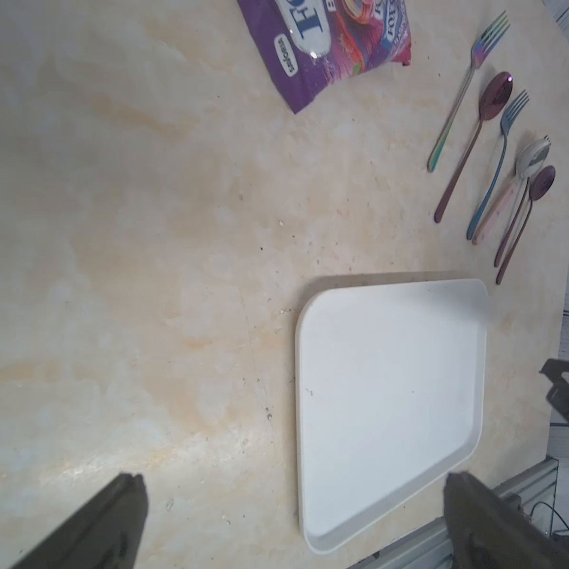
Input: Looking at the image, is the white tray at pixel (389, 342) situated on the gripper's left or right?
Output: Right.
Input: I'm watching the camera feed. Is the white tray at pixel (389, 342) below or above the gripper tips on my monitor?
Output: Above.
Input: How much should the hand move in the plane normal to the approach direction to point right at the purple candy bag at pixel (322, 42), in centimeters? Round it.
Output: Right 3 cm, up 13 cm.
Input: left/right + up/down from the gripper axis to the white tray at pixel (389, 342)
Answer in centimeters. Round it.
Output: Right 11 cm, down 10 cm.
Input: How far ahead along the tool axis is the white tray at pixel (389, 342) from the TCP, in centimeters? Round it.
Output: 21 cm.
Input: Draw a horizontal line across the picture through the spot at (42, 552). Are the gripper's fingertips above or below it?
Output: Above.
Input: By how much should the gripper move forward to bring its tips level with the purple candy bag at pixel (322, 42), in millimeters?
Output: 204 mm.
